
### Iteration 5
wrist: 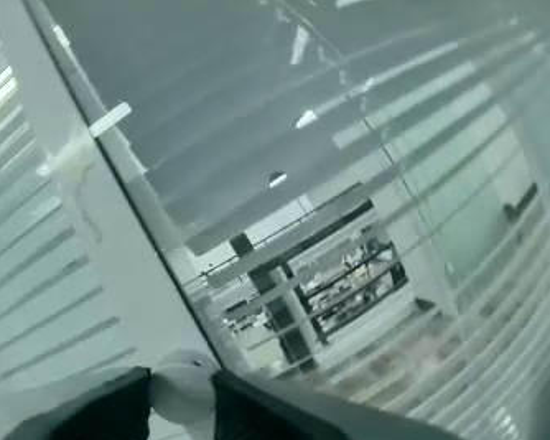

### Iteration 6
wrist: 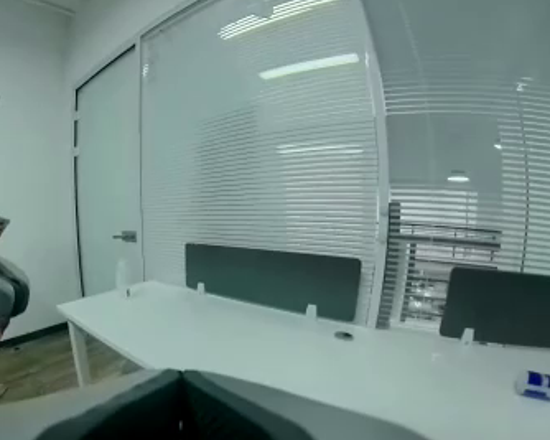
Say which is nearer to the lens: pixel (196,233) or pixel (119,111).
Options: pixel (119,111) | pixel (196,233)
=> pixel (196,233)
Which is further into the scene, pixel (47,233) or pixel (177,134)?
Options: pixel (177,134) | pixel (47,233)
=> pixel (47,233)
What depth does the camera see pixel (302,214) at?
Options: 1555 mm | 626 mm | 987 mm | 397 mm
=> 987 mm
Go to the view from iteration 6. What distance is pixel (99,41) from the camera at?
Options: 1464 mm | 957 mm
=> 1464 mm
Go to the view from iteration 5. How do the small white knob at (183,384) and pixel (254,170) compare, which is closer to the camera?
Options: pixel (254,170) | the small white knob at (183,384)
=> the small white knob at (183,384)
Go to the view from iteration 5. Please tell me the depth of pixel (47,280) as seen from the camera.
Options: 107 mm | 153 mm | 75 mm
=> 107 mm
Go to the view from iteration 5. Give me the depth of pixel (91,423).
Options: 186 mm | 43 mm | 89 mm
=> 43 mm
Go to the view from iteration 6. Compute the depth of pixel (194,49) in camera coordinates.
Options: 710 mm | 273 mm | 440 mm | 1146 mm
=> 1146 mm
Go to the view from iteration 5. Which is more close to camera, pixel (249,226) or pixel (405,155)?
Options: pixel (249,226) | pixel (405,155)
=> pixel (249,226)
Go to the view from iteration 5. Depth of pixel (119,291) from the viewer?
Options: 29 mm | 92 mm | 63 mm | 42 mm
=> 92 mm
